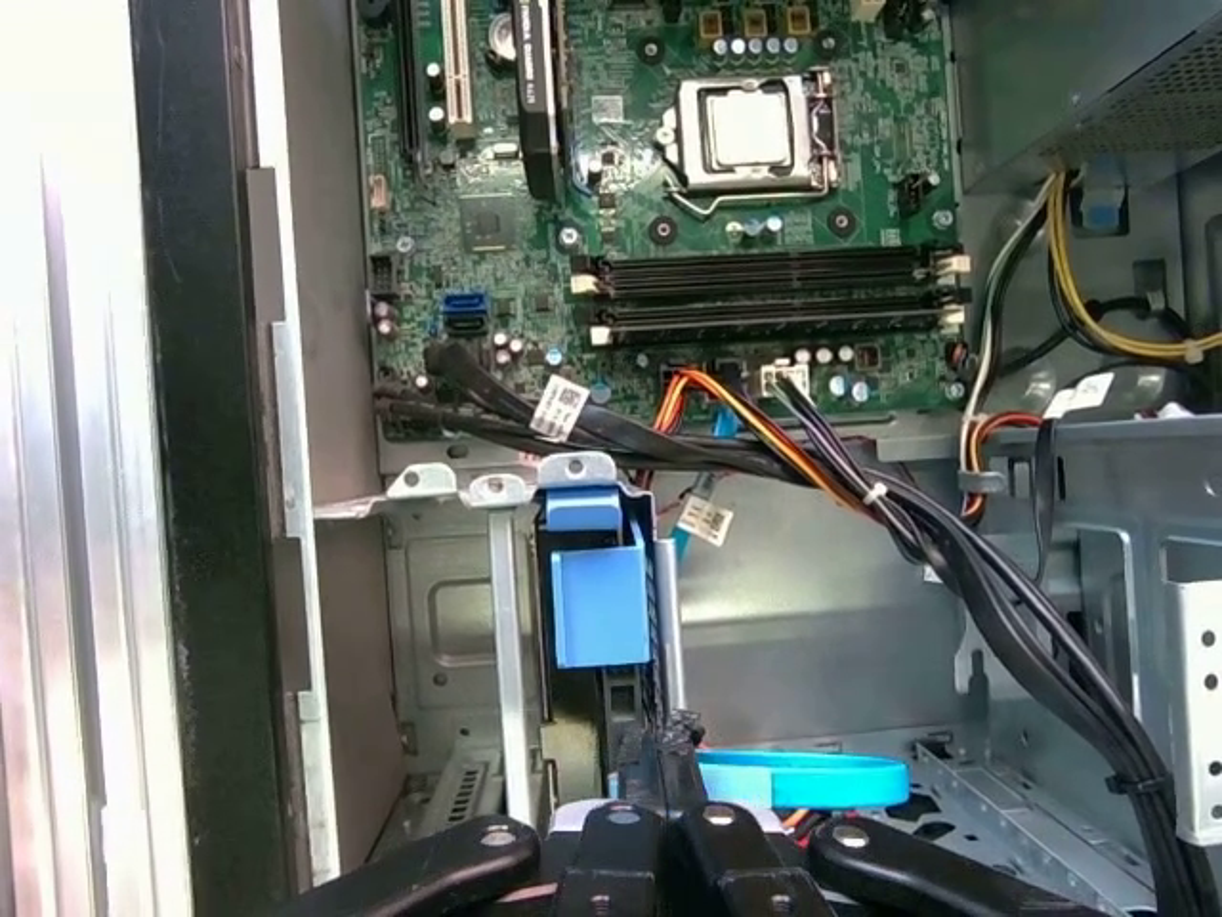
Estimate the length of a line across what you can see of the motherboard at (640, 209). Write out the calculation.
Physical size ≈ 24.4 cm
Endpoints: (367, 209), (955, 209)
Size in the image = 955 − 367 = 588 px
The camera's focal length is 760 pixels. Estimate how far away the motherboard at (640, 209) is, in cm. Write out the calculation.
Depth = focal length × physical size ÷ size in the image = 760 × 24.4 ÷ 588 = 31.5 cm
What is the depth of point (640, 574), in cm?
17.0
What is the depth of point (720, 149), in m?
0.307
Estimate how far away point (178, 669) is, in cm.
14.7
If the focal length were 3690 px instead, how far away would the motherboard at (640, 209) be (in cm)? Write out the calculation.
Depth = focal length × physical size ÷ size in the image = 3690 × 24.4 ÷ 588 = 153.1 cm
